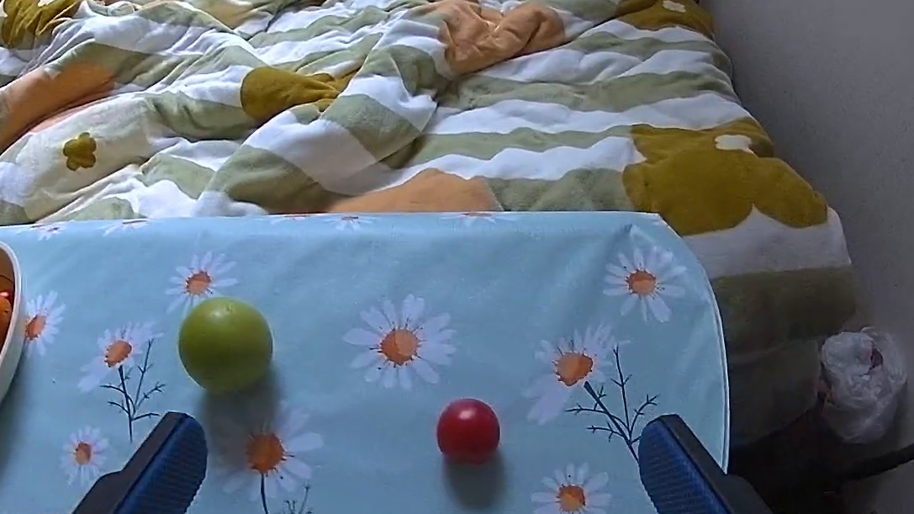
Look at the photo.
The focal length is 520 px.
**Question:** Which is longer, physically speaking: the small red fruit at (466,430) or the smaller green fruit at (223,336)?
**Answer:** The smaller green fruit.

**Question:** The white plastic bag at (848,415) doesn't move. Which direction in the frame, up or down, does the smaller green fruit at (223,336) have to travel to reach it?
**Answer:** Down.

**Question:** In the image, to move the small red fruit at (466,430) to the smaller green fruit at (223,336), is the direction down or up?
**Answer:** Up.

**Question:** With the small red fruit at (466,430) as the goal, is the required motion of the smaller green fruit at (223,336) to the left or to the right in the image?
**Answer:** Right.

